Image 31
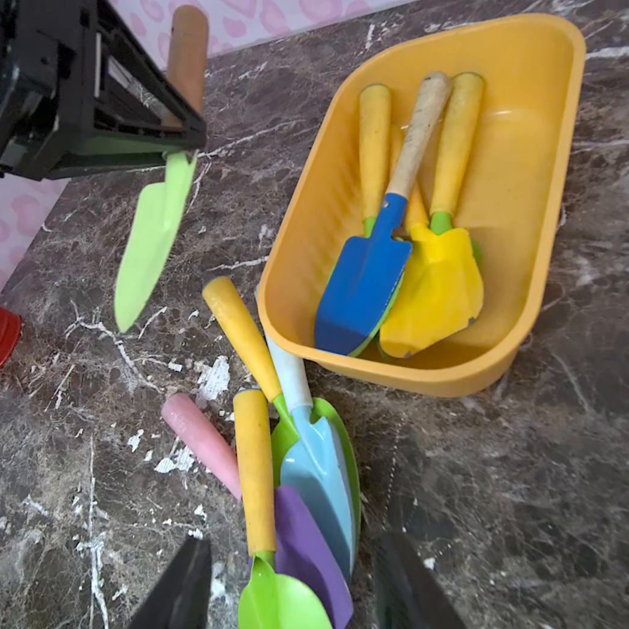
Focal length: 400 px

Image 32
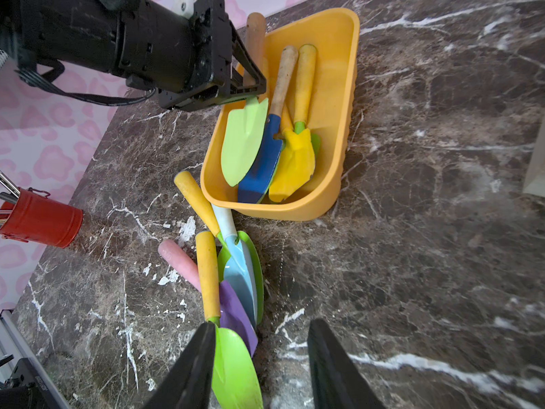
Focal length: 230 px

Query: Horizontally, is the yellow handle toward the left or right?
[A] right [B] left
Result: B
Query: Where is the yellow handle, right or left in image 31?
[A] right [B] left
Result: B
